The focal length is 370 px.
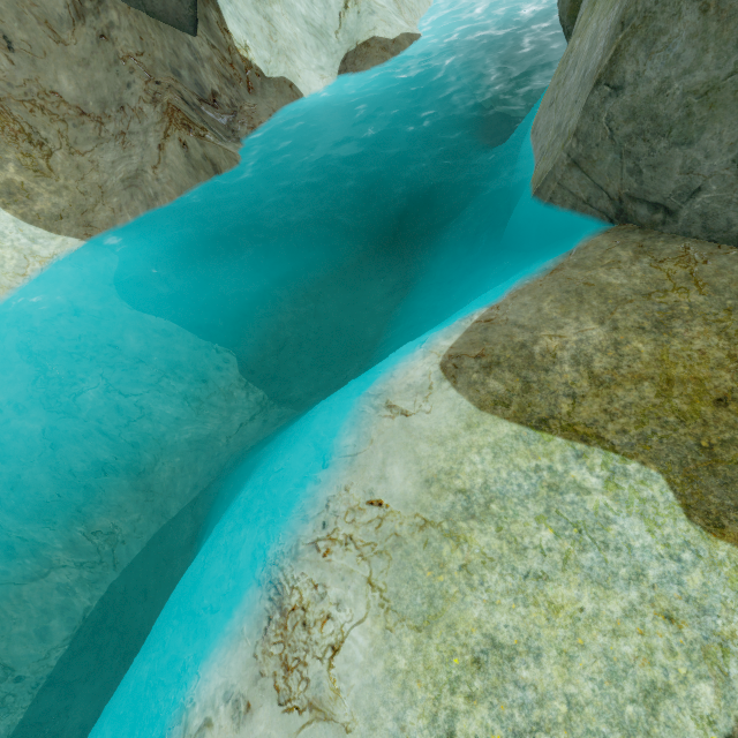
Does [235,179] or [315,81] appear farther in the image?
[315,81]

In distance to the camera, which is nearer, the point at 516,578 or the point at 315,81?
the point at 516,578

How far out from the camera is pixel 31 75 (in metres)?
12.6

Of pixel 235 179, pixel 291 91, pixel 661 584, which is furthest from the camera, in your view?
pixel 291 91

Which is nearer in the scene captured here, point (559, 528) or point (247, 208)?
point (559, 528)

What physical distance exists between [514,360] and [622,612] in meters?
3.54

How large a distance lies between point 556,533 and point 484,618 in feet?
4.43

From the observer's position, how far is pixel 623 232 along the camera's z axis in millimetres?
7414

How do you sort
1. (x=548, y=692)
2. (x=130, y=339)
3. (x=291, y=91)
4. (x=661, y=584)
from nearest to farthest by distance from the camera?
(x=548, y=692), (x=661, y=584), (x=130, y=339), (x=291, y=91)

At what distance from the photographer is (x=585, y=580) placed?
4293 mm

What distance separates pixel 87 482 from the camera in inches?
441

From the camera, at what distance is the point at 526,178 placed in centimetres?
1048

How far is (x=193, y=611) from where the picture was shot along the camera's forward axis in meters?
5.75

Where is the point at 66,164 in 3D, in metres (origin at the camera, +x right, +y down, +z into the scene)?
(-10.52, -7.12, 12.83)

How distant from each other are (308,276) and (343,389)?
9.09 metres

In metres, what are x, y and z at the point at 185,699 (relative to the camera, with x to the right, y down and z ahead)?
(-2.42, 4.35, 4.86)

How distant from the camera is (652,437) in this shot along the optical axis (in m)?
5.02

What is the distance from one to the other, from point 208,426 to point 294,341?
452cm

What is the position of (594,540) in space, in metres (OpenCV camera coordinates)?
(2.75, 2.09, 4.50)

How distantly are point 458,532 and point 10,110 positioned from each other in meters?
18.7

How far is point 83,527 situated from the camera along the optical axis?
11227 millimetres

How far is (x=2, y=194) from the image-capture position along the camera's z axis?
39.9 feet

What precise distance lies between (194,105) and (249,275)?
20.4 ft
